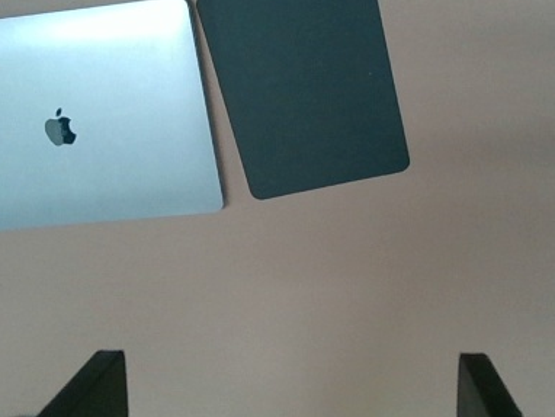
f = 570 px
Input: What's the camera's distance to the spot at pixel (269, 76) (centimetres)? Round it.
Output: 53 centimetres
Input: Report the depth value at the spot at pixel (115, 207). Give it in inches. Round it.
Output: 24 inches
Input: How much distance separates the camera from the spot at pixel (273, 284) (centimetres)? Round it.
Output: 62 centimetres
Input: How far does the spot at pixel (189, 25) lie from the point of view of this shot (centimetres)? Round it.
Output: 51 centimetres
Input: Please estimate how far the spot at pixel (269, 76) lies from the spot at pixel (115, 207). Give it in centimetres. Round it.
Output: 21 centimetres
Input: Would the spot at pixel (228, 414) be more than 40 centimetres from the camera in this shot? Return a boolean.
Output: true
